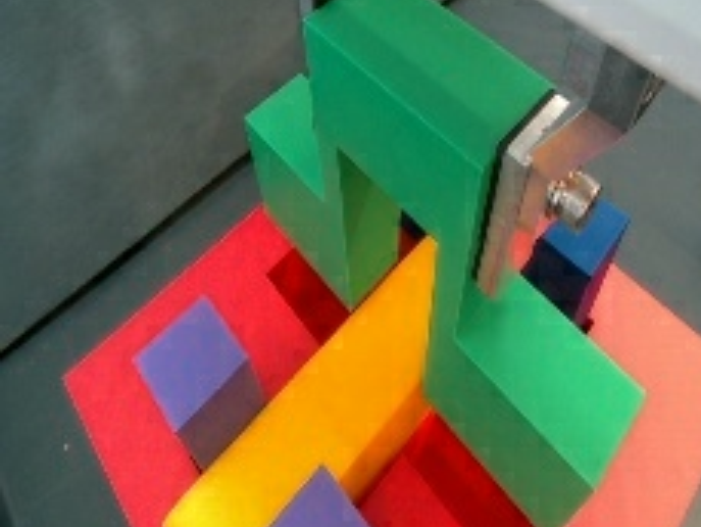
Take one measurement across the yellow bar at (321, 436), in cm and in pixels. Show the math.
Physical size ~ 4.9 cm
Edges: (275, 399), (375, 479)
Size in the image = sqrt((375 - 275)**2 + (479 - 399)**2) = 128 px
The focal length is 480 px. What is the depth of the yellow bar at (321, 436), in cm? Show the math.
Distance from the camera = focal length * physical size / size in the image = 480 * 4.9 / 128 = 18.4 cm
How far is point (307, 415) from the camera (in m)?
0.187
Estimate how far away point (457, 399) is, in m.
0.176
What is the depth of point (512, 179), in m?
0.113
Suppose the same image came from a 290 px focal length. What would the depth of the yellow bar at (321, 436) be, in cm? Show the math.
Distance from the camera = focal length * physical size / size in the image = 290 * 4.9 / 128 = 11.1 cm
